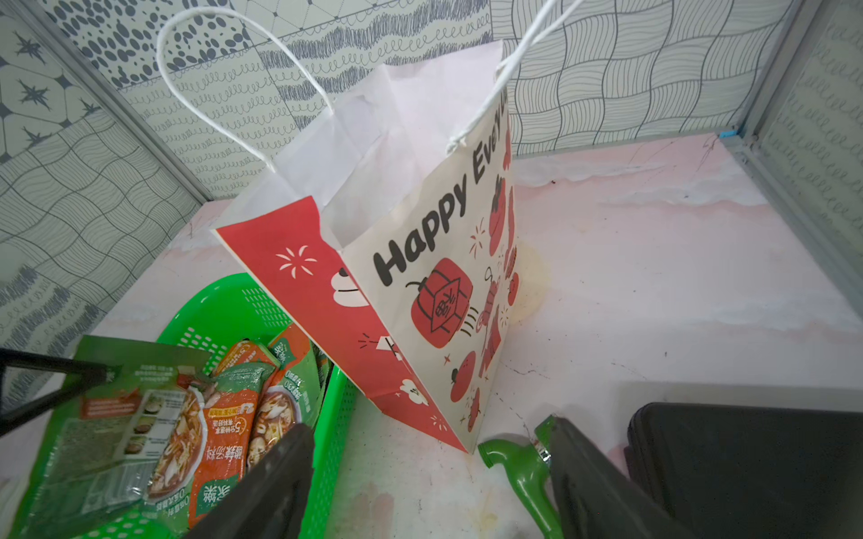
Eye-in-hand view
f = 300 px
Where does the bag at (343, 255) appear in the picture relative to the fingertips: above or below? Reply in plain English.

The bag at (343, 255) appears above the fingertips in the picture.

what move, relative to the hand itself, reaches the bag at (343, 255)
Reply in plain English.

The displacement from the fingertips to the bag at (343, 255) in the end-effector frame is 3.3 centimeters to the left, 3.9 centimeters up and 4.2 centimeters forward.

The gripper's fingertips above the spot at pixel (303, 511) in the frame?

Yes.

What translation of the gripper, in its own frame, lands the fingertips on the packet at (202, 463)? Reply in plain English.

From the current fingertip position, the packet at (202, 463) is reached by moving 21.8 centimeters to the left, 20.2 centimeters down and 11.5 centimeters forward.

